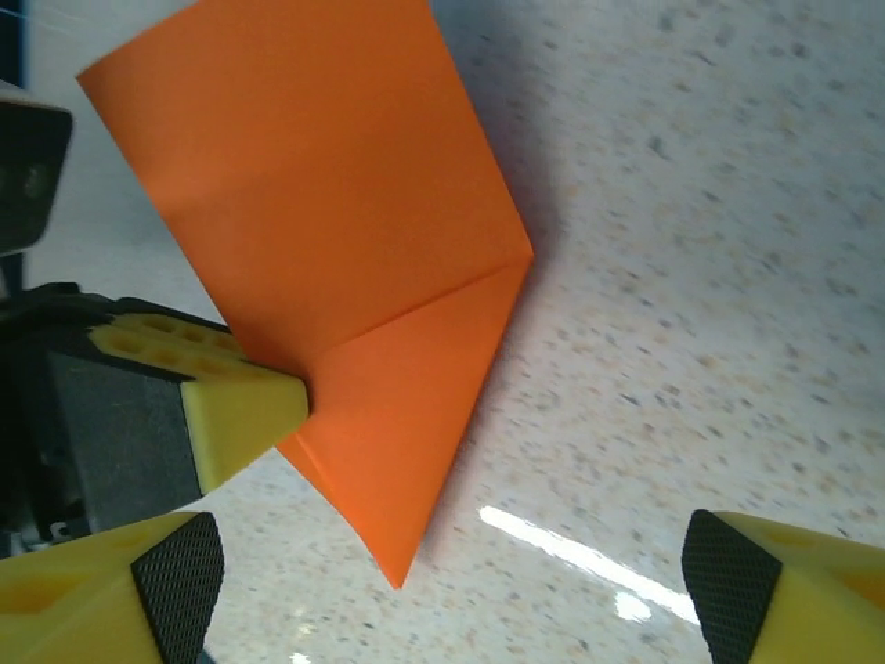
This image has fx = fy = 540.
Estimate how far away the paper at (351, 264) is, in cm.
16.1
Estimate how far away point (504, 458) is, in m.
0.18
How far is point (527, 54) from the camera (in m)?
0.17
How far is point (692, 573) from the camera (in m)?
0.09
